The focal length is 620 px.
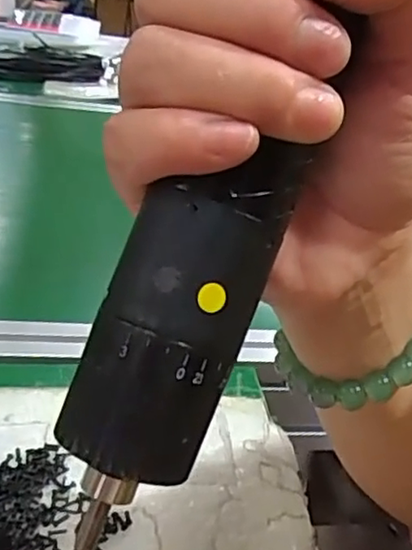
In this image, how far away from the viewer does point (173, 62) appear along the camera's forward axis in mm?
130

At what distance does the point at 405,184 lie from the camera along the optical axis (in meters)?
0.160

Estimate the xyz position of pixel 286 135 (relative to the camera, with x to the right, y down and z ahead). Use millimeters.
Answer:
(18, -31, 132)

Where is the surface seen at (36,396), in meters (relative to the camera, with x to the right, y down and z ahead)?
(-0.094, 0.067, 0.367)

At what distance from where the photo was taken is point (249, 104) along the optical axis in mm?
127

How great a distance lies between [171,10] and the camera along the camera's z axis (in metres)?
0.133

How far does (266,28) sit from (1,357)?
331mm

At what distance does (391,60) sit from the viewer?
0.146 metres

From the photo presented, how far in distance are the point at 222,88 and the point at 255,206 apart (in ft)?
0.090

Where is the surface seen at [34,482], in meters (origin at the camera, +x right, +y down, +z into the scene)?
(-0.080, 0.096, 0.311)

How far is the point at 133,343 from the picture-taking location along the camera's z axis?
0.447 feet

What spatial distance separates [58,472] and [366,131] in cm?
23.9

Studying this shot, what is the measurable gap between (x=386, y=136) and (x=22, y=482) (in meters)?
0.243

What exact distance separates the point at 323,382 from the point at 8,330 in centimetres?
27.7

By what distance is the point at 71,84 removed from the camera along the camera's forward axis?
3.462 ft

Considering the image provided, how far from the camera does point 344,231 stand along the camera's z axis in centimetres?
16.7

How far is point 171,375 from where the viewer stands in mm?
136
